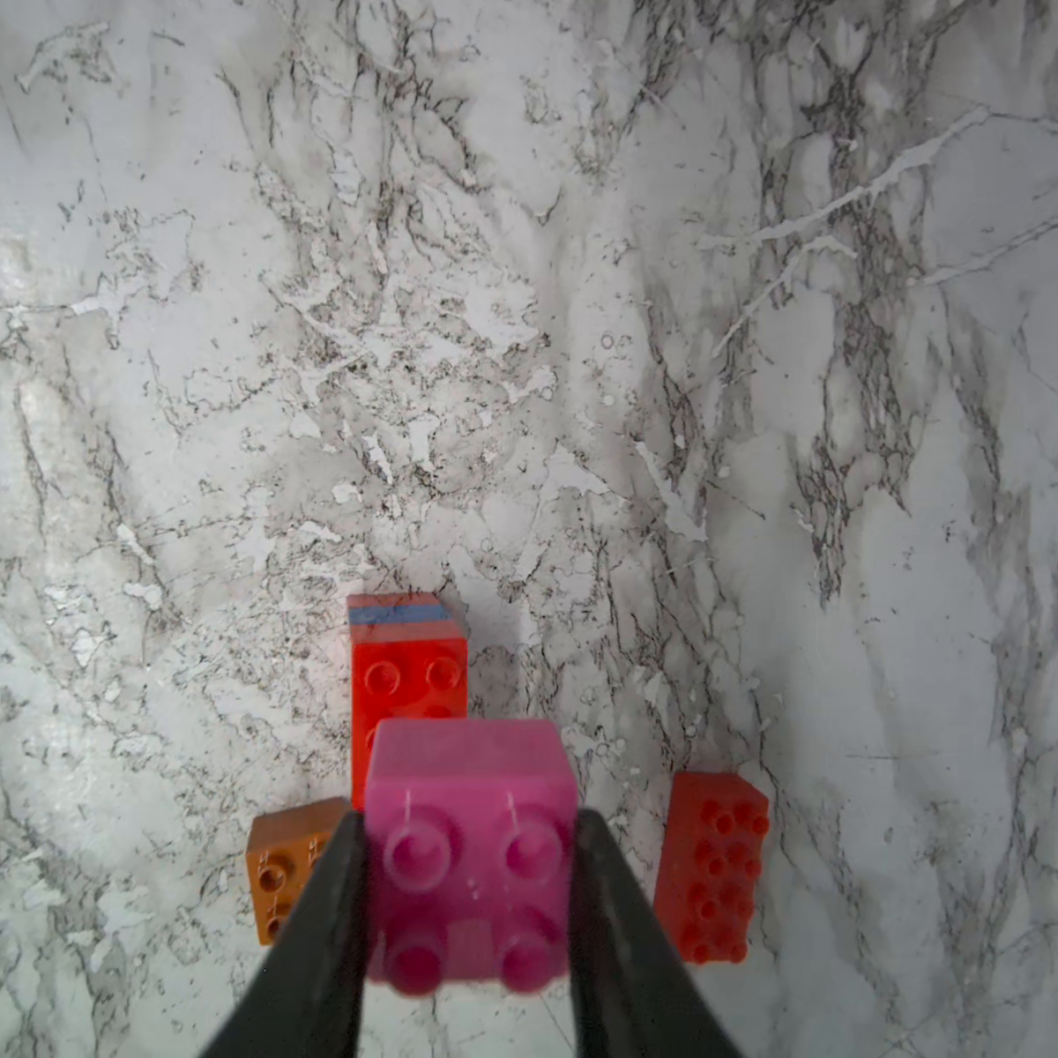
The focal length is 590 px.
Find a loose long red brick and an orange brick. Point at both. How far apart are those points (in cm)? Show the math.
Loose long red brick: at (712, 865), depth ≈ 23.5 cm
Orange brick: at (284, 865), depth ≈ 19.3 cm
Offset in the image plane ≈ 15.9 cm
Depth offset = 23.5 − 19.3 = 4.2 cm
Total distance = √(offset in the image plane² + depth offset²) = √(15.9² + 4.2²) = 16.4 cm
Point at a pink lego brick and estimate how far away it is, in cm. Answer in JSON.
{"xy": [466, 853], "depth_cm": 8.6}
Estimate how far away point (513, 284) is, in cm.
22.2
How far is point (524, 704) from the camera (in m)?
0.233
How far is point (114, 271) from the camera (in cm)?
19.0
